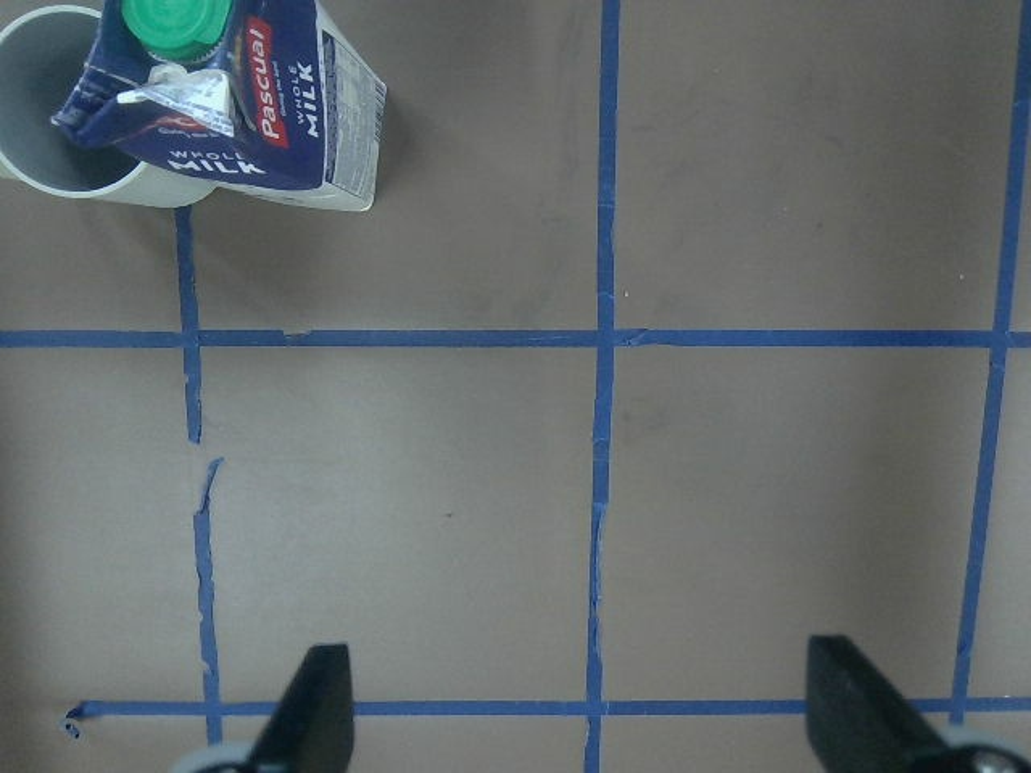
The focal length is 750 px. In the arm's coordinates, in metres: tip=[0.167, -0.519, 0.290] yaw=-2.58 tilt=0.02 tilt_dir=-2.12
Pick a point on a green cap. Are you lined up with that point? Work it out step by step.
Green cap: at (178, 31)
Spot straight below the gripper: (533, 441)
Offset right in the picture ≈ -0.113 m
Offset up in the picture ≈ 0.163 m
Picture right, in the arm's axes = (cos(yaw), sin(yaw)) = (cos(-2.58), sin(-2.58)) = (-0.846, -0.533)
Picture up, in the arm's axes = (-sin(yaw), cos(yaw)) = (0.533, -0.846)
Move = offset right × picture right + offset up × picture up = -0.113 × (-0.846, -0.533) + 0.163 × (0.533, -0.846) = (0.182, -0.078) m
Goal = tip + move = (0.167, -0.519) + (0.182, -0.078) = (0.349, -0.597) m
Distance to move = √(0.182² + (-0.078)²) = 0.198 m
Lined up (within 0.02 m)? 0.198 ≥ 0.02, so no
